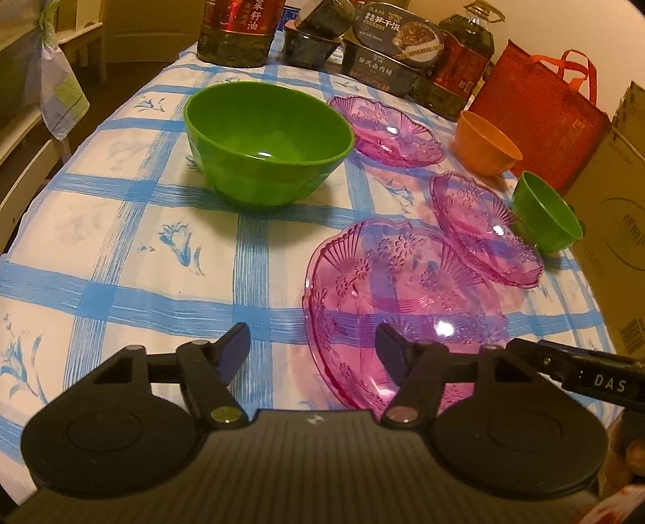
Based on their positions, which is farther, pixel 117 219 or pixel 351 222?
pixel 351 222

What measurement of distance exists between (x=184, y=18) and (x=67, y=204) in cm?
183.5

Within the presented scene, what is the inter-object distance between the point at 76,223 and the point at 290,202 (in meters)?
0.191

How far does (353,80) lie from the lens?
606mm

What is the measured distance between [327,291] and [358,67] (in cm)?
59.3

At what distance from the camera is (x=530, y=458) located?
0.119ft

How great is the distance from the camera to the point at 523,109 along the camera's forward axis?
1.669 feet

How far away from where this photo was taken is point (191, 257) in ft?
0.700

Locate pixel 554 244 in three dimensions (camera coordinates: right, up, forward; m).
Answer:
(0.359, 0.017, 0.344)

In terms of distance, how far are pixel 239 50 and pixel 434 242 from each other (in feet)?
1.627

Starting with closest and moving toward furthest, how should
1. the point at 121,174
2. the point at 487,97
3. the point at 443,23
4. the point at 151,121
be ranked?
1. the point at 121,174
2. the point at 151,121
3. the point at 443,23
4. the point at 487,97

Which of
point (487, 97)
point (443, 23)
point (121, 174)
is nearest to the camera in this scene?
point (121, 174)

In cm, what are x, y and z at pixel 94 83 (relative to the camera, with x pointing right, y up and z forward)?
(-126.4, 98.7, 116.3)

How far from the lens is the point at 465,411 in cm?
5.6

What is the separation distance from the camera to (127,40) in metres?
1.277

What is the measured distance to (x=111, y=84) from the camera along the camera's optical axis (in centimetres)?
118.6

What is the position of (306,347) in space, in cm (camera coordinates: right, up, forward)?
(-0.6, -6.3, 20.0)

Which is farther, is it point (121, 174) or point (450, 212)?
point (450, 212)

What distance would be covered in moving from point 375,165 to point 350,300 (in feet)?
0.691

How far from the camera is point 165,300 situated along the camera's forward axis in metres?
0.186

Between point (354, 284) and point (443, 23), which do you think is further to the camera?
point (443, 23)

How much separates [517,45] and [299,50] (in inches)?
20.87

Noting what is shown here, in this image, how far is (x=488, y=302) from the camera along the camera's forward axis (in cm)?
25.2
